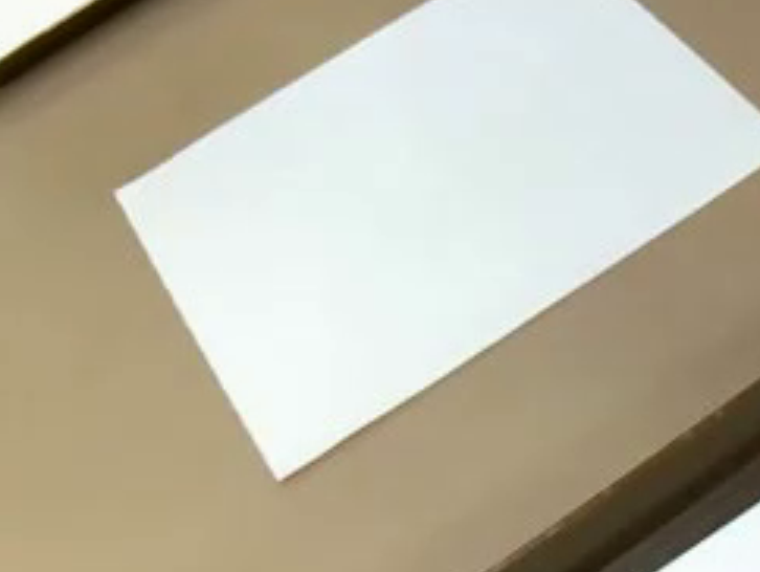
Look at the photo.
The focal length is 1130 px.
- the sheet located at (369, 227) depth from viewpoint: 558 millimeters
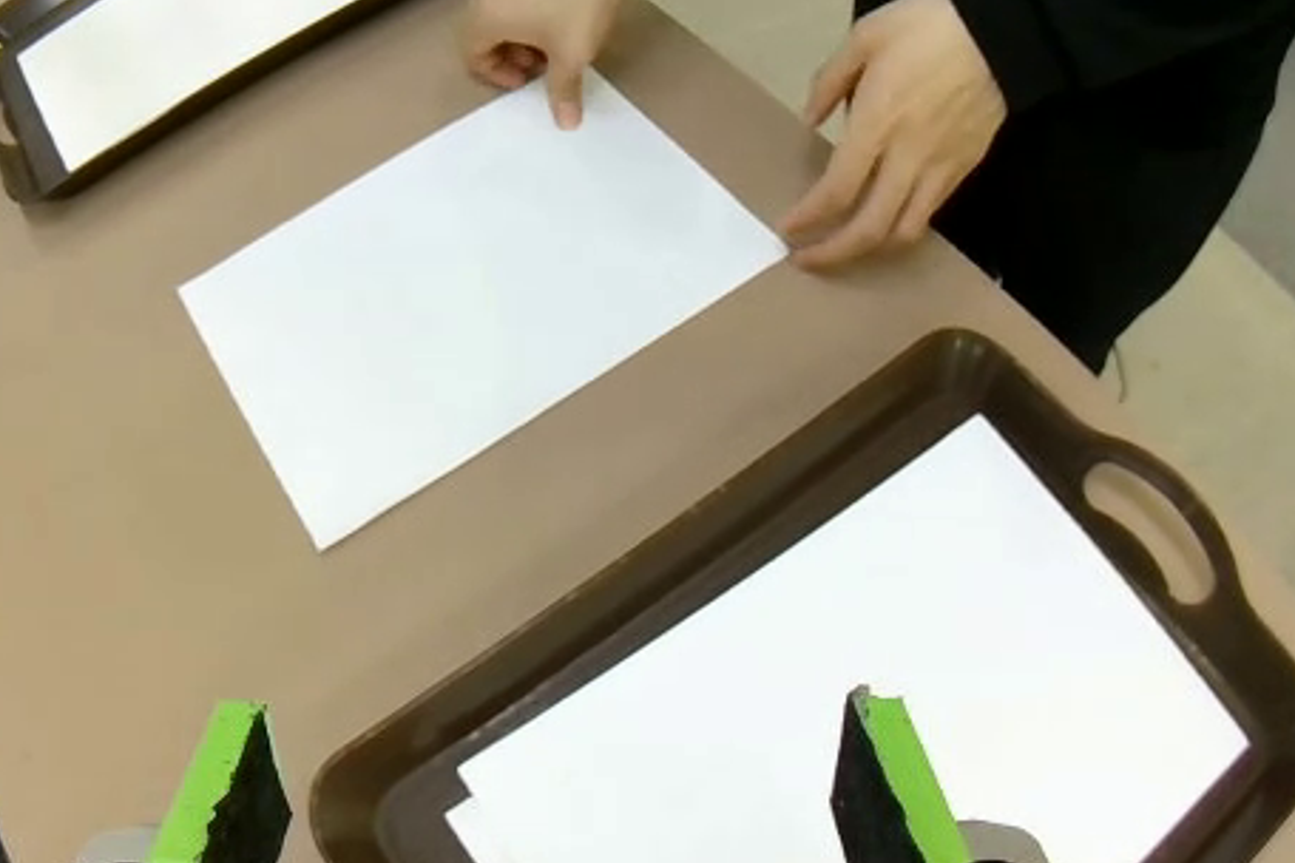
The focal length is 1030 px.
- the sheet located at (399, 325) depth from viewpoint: 558 millimeters
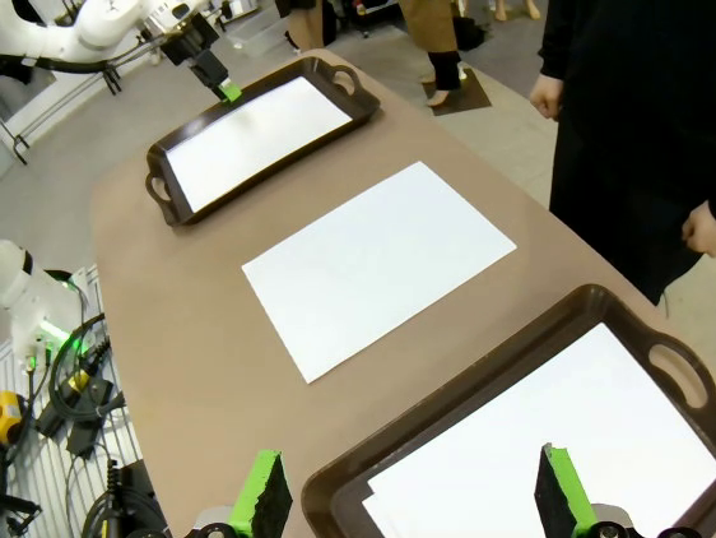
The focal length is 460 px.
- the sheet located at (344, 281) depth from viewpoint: 558 millimeters
